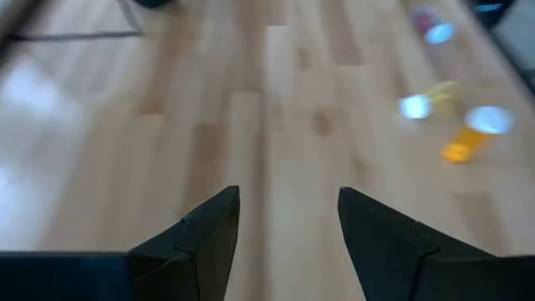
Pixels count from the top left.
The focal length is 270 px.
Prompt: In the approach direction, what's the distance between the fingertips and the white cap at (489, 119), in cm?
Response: 13.5 centimetres

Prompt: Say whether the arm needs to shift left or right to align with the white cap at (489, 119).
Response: right

